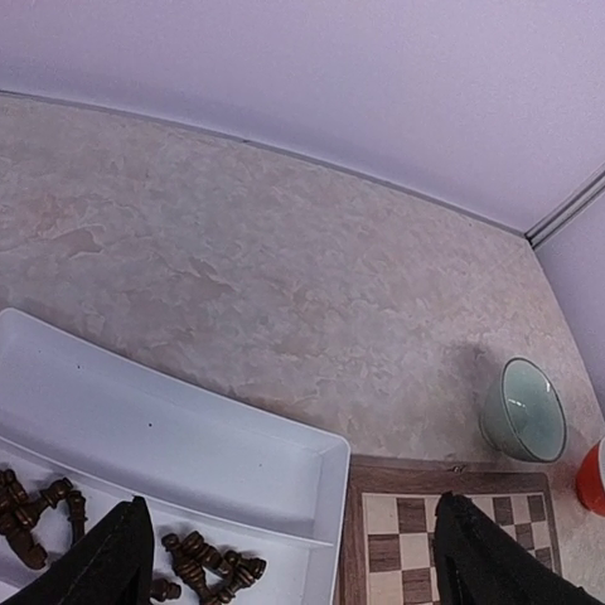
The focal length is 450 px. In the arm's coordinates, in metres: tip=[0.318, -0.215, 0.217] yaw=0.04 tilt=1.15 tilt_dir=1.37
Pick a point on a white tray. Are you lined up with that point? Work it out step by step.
White tray: at (48, 403)
Going straight down, the gripper lands at: (141, 556)
Gap right in the image: about -0.076 m
Gap up in the image: about 0.091 m
Image right, in the arm's axes = (cos(yaw), sin(yaw)) = (cos(0.04), sin(0.04)) = (0.999, 0.040)
Image up, in the arm's axes = (-sin(yaw), cos(yaw)) = (-0.040, 0.999)
Move = gap right * image right + gap up * image up = -0.076 * (0.999, 0.040) + 0.091 * (-0.040, 0.999) = (-0.080, 0.088) m
New position = tip + move = (0.318, -0.215) + (-0.080, 0.088) = (0.238, -0.127) m
Distance to move = sqrt((-0.080)^2 + 0.088^2) = 0.119 m
Lined up (within 0.02 m)? 0.119 >= 0.02, so no
